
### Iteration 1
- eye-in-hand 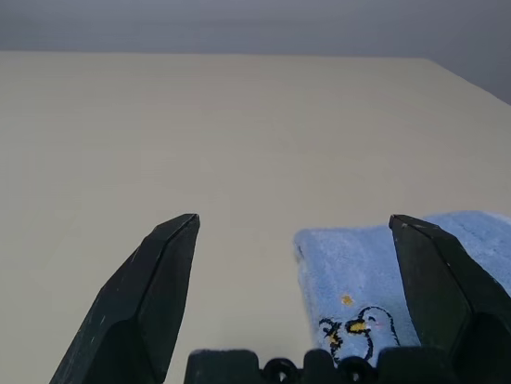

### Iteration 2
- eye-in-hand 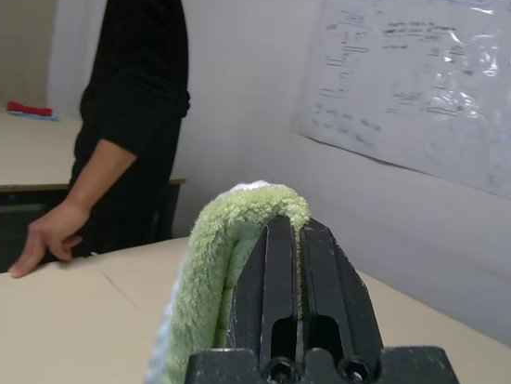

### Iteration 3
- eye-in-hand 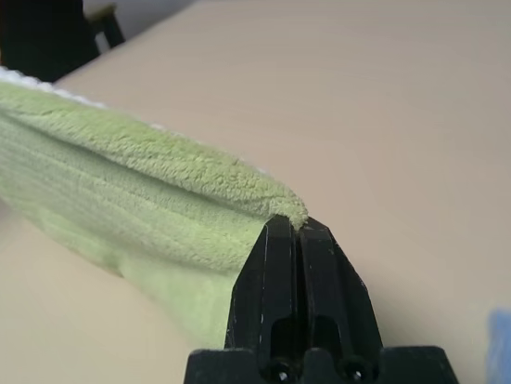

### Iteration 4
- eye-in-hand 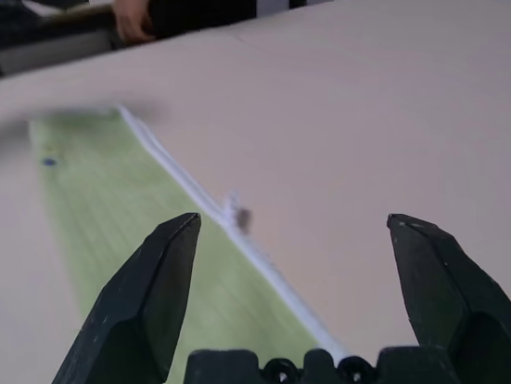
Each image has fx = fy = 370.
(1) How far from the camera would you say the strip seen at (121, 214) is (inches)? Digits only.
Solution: 11.2
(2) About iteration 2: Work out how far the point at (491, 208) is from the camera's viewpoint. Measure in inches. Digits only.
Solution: 47.5
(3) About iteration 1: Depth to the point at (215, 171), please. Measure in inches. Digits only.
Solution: 14.7
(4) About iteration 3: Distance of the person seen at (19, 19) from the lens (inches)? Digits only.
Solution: 29.7
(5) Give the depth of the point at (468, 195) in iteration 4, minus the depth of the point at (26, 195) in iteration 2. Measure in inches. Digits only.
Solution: -31.5
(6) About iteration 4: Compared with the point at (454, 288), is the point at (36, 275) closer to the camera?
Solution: nope
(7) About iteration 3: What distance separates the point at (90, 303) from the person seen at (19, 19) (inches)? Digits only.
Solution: 28.8
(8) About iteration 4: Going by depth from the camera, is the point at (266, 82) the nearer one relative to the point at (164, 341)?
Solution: nope
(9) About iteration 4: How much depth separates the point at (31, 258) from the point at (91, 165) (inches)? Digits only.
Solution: 3.0
